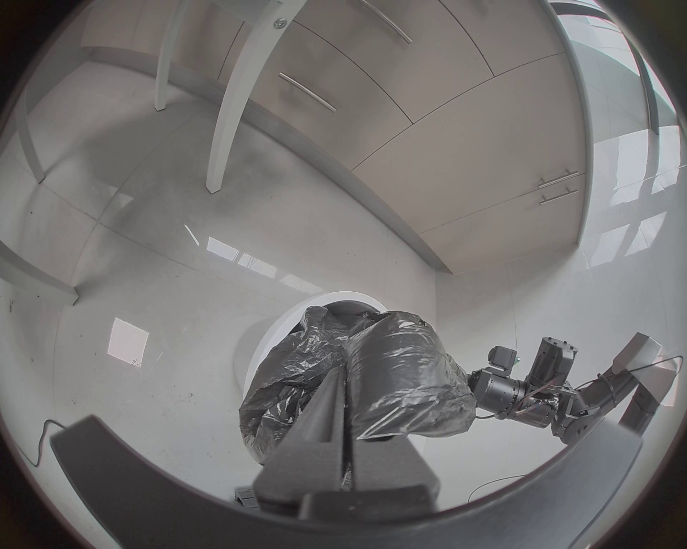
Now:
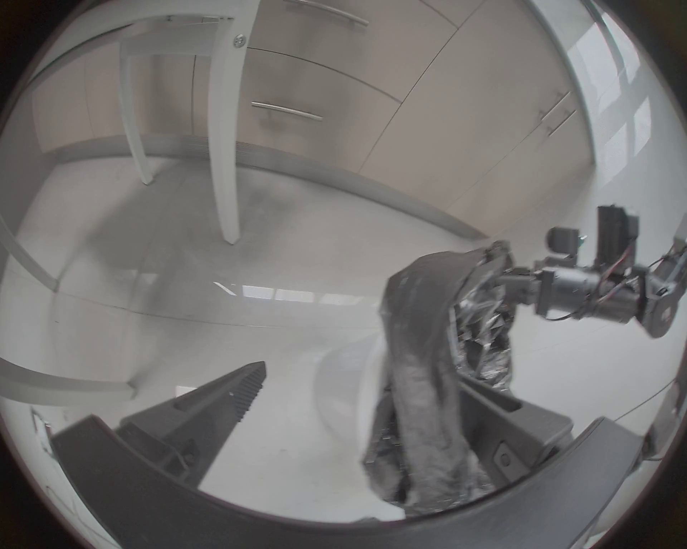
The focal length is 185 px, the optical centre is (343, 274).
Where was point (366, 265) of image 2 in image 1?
[326, 256]
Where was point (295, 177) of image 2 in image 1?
[294, 153]
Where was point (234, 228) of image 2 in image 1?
[218, 179]
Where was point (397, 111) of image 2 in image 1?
[406, 130]
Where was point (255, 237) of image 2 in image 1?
[234, 194]
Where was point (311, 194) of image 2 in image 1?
[302, 174]
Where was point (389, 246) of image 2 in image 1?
[355, 247]
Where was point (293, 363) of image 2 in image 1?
[227, 319]
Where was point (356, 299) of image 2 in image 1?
[305, 282]
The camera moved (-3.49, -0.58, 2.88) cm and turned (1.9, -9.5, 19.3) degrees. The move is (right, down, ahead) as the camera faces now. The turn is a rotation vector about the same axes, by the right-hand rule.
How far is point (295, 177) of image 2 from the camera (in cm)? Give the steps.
In image 1: (294, 153)
Lens distortion: too large to triangulate
Depth ≈ 53.3 cm
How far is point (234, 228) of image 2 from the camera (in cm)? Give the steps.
In image 1: (218, 179)
Lens distortion: too large to triangulate
Depth ≈ 33.6 cm
